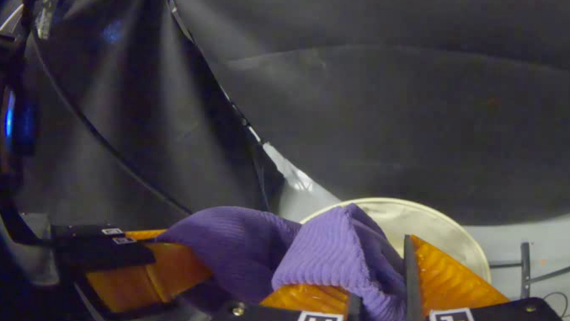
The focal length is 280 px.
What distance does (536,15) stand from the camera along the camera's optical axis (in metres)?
0.194

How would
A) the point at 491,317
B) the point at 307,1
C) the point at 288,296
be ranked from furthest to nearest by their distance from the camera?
the point at 307,1 > the point at 288,296 > the point at 491,317

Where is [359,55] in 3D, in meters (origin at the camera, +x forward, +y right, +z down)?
(0.425, 0.123, -0.210)

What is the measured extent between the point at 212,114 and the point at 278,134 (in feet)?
0.651

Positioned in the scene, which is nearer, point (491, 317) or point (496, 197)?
point (491, 317)

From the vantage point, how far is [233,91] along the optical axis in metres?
0.666

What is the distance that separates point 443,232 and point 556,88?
36.1cm

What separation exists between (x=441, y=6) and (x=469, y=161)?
0.400 metres

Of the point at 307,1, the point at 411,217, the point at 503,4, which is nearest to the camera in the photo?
the point at 503,4

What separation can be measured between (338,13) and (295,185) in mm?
876

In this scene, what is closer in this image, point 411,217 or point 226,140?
point 411,217

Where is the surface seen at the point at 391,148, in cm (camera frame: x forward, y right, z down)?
(59.0, 24.8, -2.9)

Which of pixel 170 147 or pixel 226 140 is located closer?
pixel 170 147

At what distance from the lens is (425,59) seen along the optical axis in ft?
1.192

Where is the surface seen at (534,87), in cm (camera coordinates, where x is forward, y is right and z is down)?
(28.0, 39.5, -13.1)

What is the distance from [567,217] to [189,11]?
119.6cm

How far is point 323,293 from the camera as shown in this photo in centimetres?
10.3

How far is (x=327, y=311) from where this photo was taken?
0.296 ft

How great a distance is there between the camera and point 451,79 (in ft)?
1.205

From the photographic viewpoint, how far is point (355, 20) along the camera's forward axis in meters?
0.374

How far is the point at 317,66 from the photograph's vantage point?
49.3cm

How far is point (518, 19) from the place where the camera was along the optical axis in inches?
8.64

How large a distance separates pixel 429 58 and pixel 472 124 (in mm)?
182
